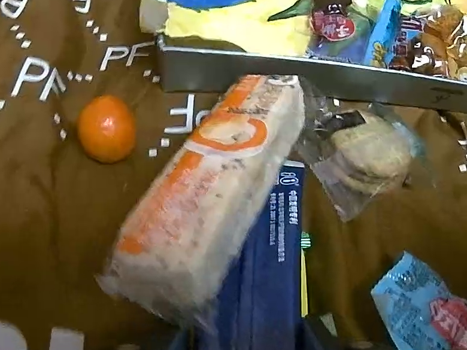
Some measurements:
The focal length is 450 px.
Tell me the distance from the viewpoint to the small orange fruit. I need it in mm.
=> 207 millimetres
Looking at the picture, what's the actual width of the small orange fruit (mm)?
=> 30 millimetres
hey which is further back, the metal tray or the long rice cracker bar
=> the metal tray
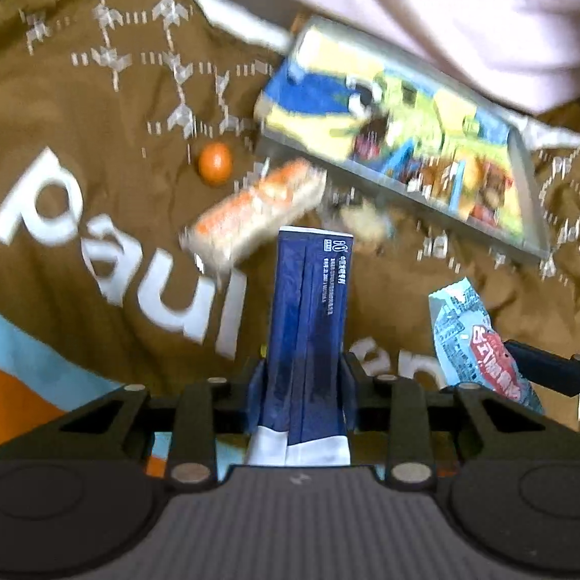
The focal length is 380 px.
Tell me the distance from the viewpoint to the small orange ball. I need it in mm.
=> 299 millimetres
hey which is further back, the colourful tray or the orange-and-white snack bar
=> the colourful tray
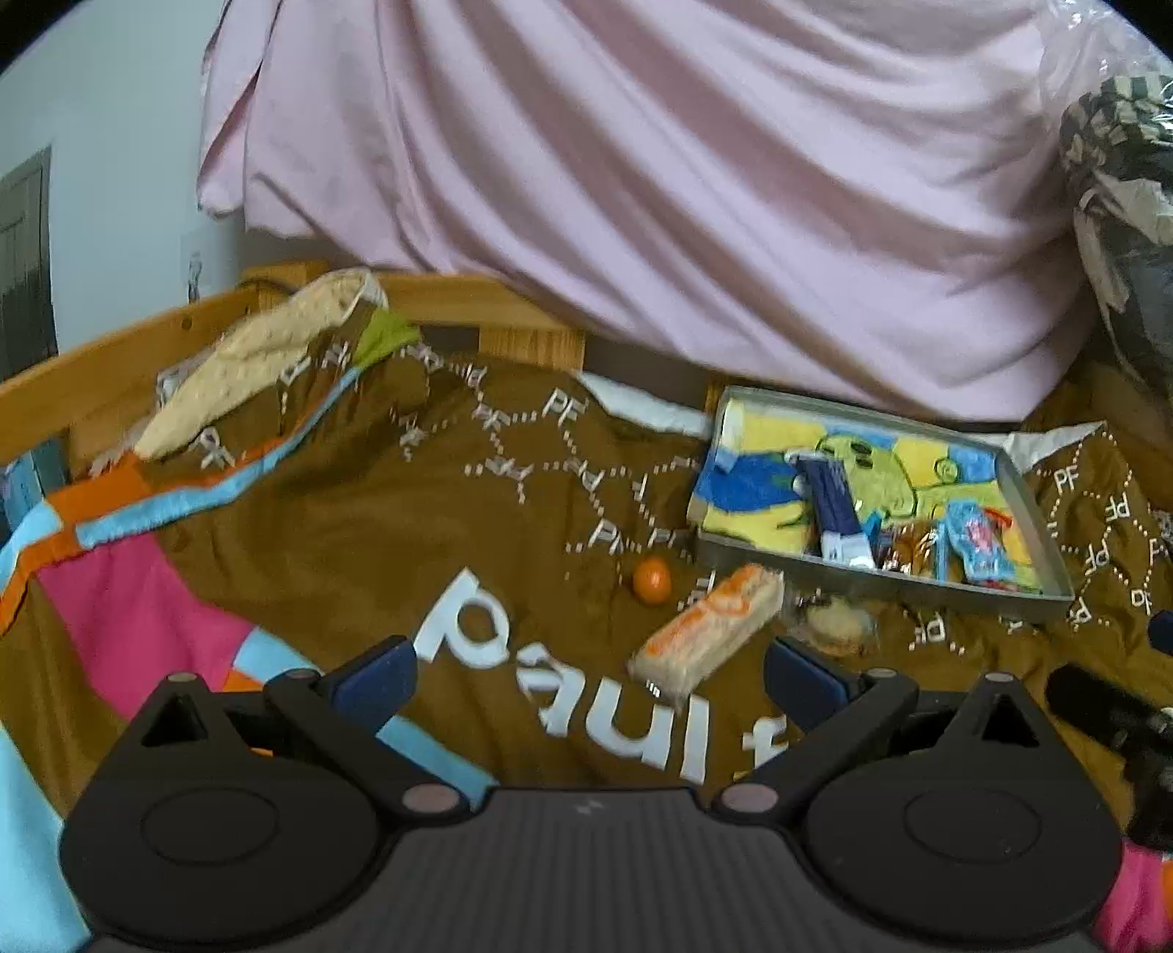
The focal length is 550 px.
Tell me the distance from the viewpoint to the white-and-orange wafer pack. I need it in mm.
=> 322 millimetres
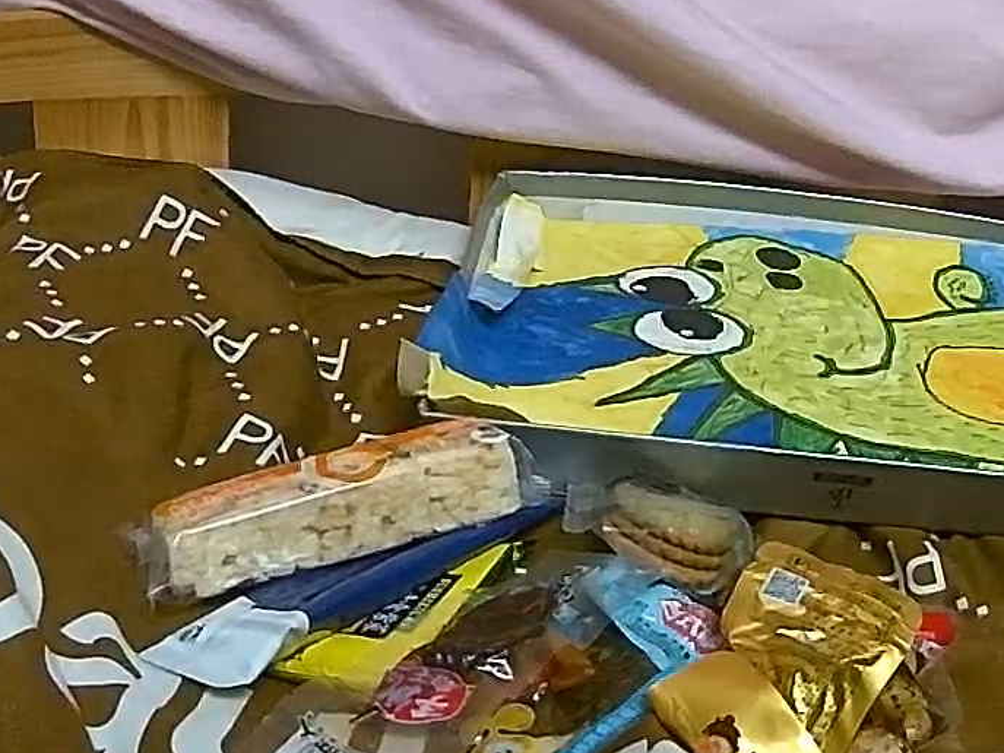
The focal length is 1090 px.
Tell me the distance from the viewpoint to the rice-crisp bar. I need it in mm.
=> 366 millimetres
